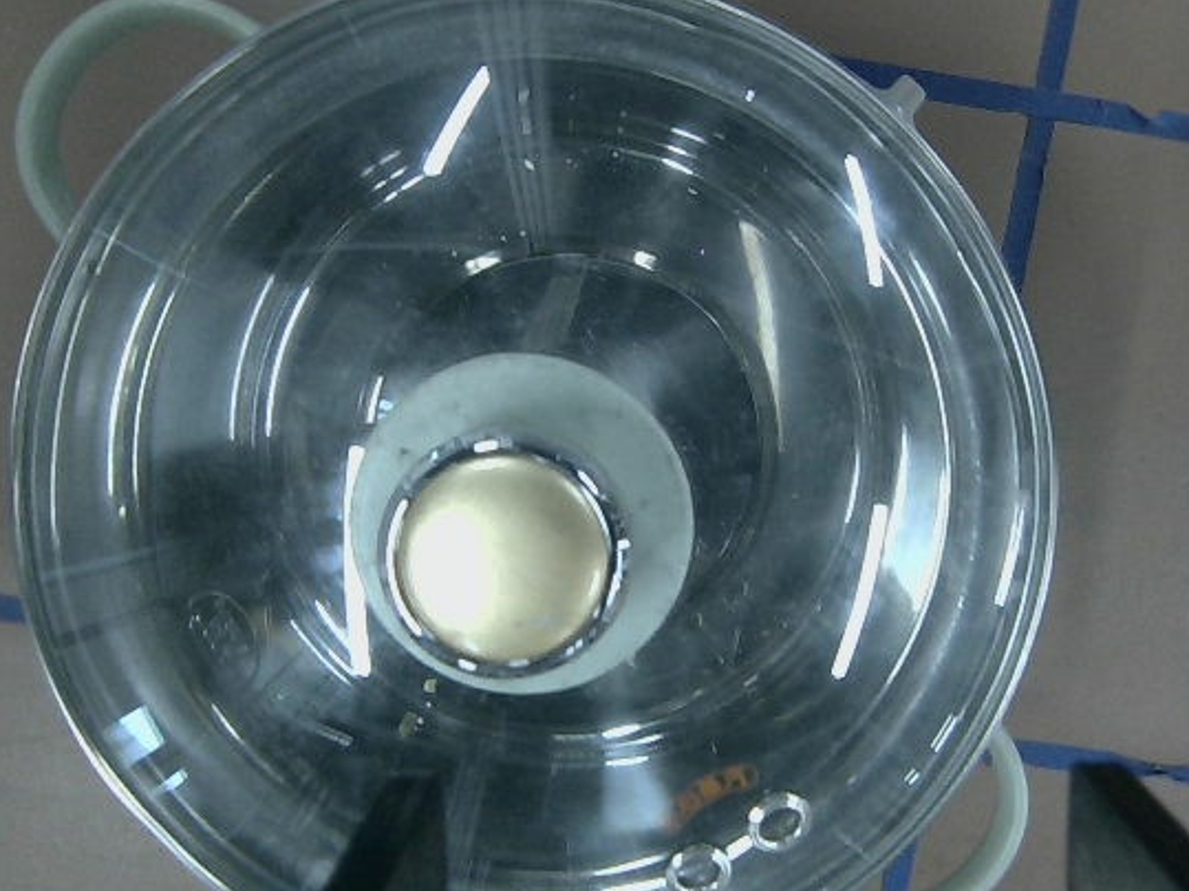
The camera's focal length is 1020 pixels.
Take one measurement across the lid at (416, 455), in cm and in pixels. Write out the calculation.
Physical size ≈ 23.7 cm
Endpoints: (16, 455), (1051, 455)
Size in pixels = 1051 − 16 = 1035 px
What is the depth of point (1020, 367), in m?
0.24
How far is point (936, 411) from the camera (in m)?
0.26
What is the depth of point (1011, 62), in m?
0.36
